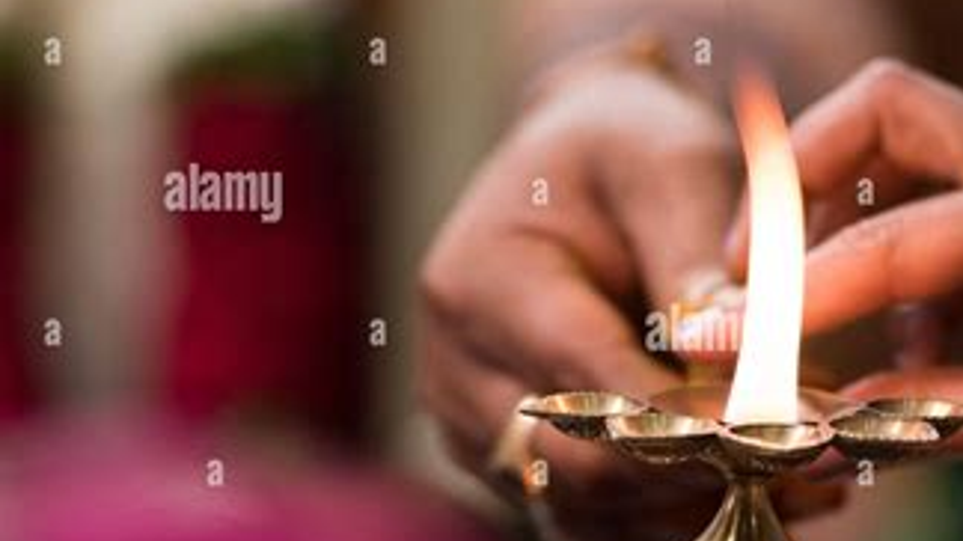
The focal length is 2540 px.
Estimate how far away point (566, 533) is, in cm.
67.3
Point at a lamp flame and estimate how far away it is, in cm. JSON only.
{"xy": [768, 263], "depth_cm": 54.0}
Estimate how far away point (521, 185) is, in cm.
66.6
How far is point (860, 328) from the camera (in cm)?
66.0
